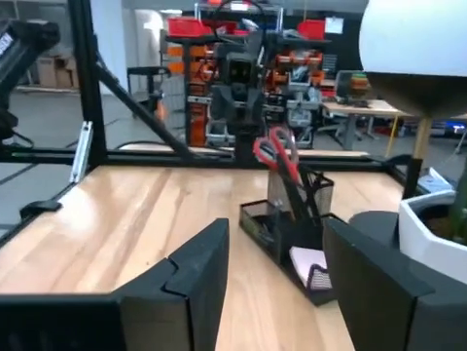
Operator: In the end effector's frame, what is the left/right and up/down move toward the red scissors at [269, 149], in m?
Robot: It's 0.028 m right and 0.086 m down in the gripper's frame.
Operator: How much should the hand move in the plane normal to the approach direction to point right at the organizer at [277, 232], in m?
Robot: In gripper coordinates, pointing the fingers straight at the organizer at [277, 232] calls for a shift of 0.033 m right and 0.165 m down.
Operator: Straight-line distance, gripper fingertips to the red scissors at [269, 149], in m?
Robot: Close to 0.419 m.
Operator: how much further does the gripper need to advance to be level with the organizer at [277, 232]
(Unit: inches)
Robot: That'd be 10.9 in.
